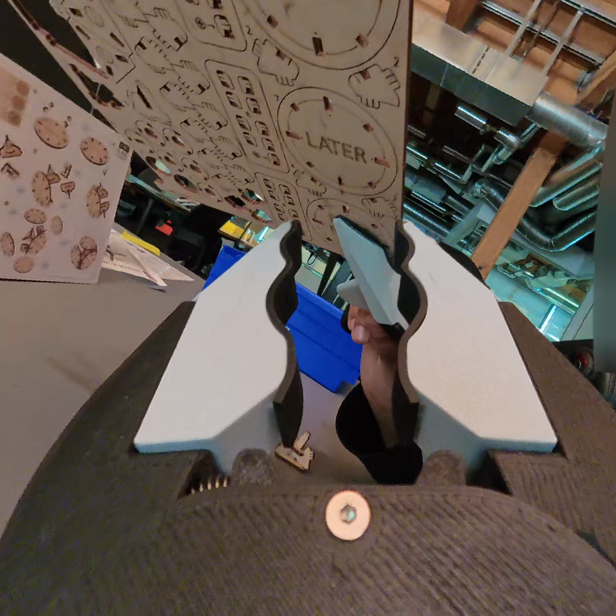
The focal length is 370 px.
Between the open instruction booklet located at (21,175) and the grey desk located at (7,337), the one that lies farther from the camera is the open instruction booklet.
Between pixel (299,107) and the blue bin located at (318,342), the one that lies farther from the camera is the blue bin located at (318,342).
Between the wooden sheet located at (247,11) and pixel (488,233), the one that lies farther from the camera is pixel (488,233).
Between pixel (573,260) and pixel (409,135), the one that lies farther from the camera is pixel (409,135).
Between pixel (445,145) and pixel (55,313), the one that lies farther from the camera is pixel (445,145).
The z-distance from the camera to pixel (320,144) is six inches.
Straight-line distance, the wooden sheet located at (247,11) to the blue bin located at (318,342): twenty inches.
